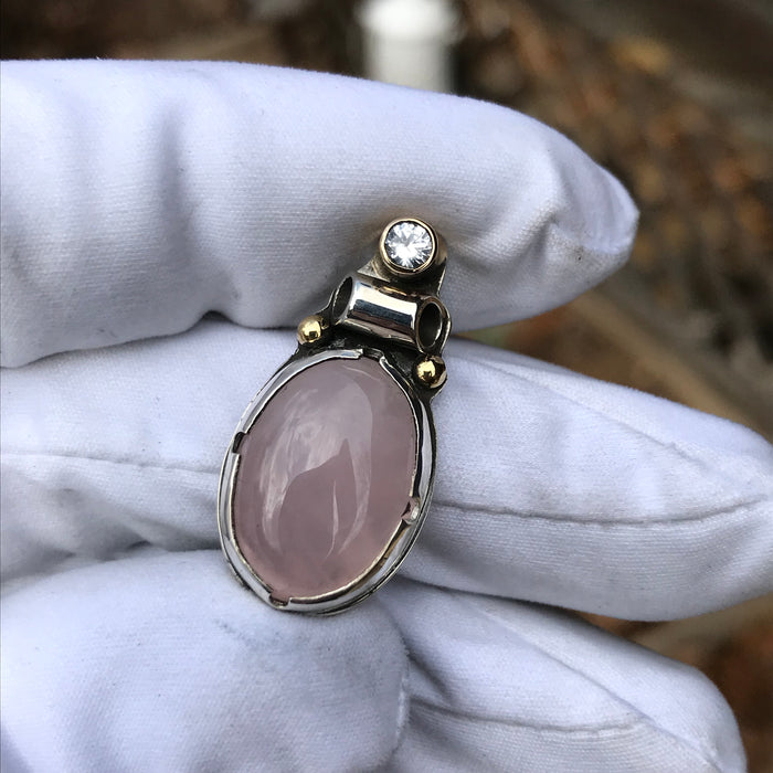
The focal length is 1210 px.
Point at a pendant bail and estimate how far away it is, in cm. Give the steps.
Position in the image: (398, 289)
Edge pixels: (378, 337), (425, 223)
Size in pixels = √((425 - 378)² + (337 - 223)²) = 123 px
Physical size ≈ 1.1 cm
Distance from the camera = focal length · physical size / size in pixels = 1210 · 1.1 / 123 = 10.8 cm
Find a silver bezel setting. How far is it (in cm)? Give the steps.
Position in the image: (408, 517)
Edge pixels: (295, 610), (377, 349)
Size in pixels = √((377 - 295)² + (610 - 349)²) = 274 px
Physical size ≈ 2.4 cm
Distance from the camera = focal length · physical size / size in pixels = 1210 · 2.4 / 274 = 10.6 cm
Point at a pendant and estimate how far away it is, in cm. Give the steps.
Position in the image: (343, 436)
Edge pixels: (281, 609), (420, 221)
Size in pixels = √((420 - 281)² + (609 - 221)²) = 412 px
Physical size ≈ 3.6 cm
Distance from the camera = focal length · physical size / size in pixels = 1210 · 3.6 / 412 = 10.6 cm
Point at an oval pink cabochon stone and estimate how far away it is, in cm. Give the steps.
Position in the image: (324, 478)
Edge pixels: (279, 597), (368, 359)
Size in pixels = √((368 - 279)² + (597 - 359)²) = 254 px
Physical size ≈ 2.2 cm
Distance from the camera = focal length · physical size / size in pixels = 1210 · 2.2 / 254 = 10.5 cm
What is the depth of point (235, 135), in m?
0.10
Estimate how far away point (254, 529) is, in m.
0.10
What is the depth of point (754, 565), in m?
0.11
